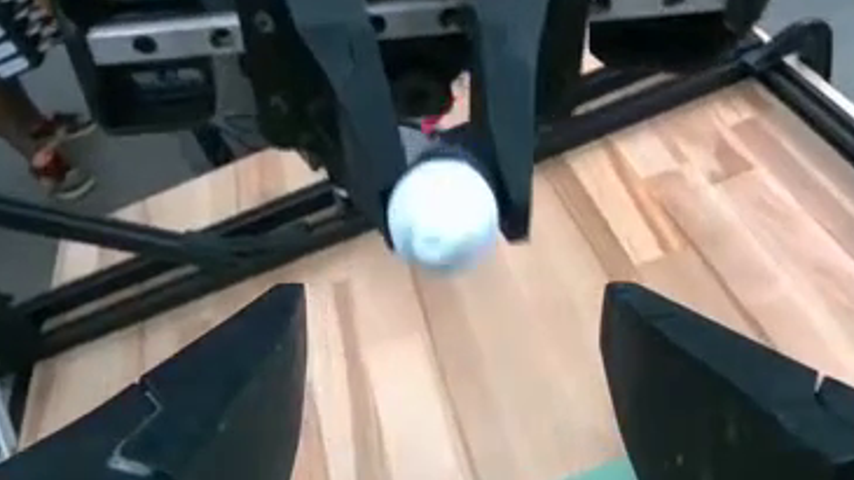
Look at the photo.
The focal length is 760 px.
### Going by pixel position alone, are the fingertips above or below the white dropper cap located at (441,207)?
below

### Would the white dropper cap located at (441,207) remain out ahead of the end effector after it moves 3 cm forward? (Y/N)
N

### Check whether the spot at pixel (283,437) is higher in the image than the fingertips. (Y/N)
N

